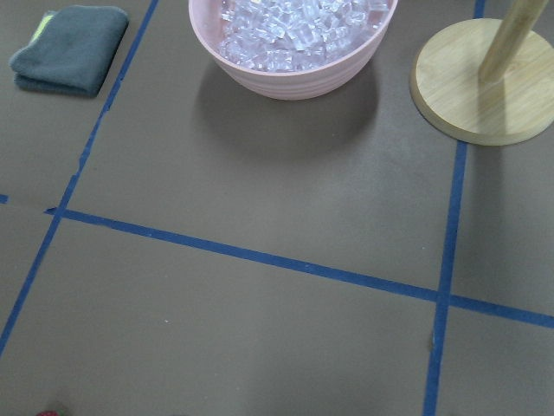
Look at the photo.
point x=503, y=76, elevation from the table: 1.7 centimetres
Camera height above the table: 37.8 centimetres
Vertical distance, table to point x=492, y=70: 3.2 centimetres
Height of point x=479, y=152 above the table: 0.0 centimetres
